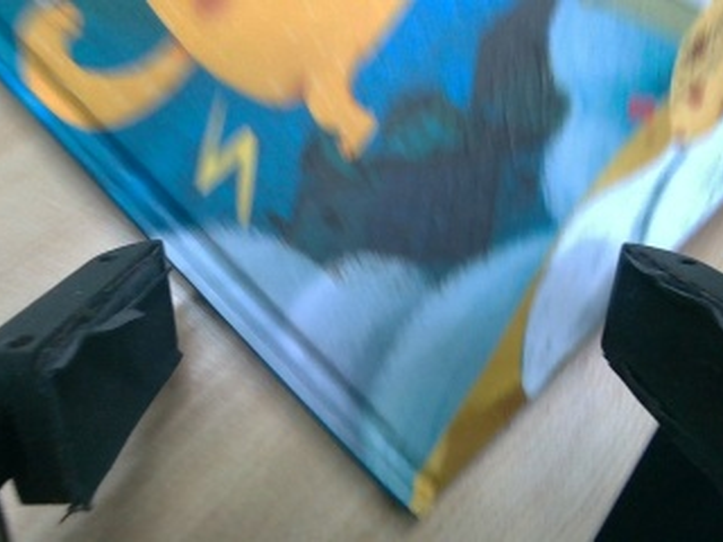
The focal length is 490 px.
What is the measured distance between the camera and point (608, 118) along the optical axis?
0.408 feet

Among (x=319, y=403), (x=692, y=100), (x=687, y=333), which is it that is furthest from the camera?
(x=692, y=100)

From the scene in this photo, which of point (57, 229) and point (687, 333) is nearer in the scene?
point (687, 333)

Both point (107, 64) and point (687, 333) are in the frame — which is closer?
point (687, 333)

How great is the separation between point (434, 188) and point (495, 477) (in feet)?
0.21

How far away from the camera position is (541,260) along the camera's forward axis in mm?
107

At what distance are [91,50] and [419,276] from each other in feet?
0.28

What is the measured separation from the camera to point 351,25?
0.12m

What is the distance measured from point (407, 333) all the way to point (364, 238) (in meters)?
0.02

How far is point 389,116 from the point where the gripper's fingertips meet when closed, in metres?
0.04

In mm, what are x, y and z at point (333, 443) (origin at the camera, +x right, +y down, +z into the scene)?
(-6, 36, 101)

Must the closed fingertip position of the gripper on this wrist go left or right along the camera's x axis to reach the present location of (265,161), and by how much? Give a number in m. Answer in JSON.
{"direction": "left", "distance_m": 0.030}

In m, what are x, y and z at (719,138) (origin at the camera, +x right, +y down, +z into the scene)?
(0.095, -0.035, 0.130)

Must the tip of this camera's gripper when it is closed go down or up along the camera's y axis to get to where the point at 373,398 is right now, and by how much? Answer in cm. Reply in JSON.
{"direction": "down", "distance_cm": 2.2}

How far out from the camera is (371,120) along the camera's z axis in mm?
111

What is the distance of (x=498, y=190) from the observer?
11.0cm

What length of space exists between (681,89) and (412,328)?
0.10 m

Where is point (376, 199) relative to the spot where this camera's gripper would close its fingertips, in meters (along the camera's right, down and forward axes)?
(-0.006, -0.017, -0.007)

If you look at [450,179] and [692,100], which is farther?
[692,100]

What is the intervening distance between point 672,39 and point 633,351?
10.3 cm

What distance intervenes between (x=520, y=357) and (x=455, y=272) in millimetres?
22

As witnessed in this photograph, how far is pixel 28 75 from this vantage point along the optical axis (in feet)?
0.35

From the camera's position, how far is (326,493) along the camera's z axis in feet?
0.32

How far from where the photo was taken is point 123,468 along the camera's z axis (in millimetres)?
93

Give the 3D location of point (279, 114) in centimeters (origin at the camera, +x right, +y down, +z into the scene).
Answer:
(-1.8, -3.5, 10.8)

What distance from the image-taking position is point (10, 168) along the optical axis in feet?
0.35

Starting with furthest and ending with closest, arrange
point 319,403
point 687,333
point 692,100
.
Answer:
point 692,100, point 319,403, point 687,333
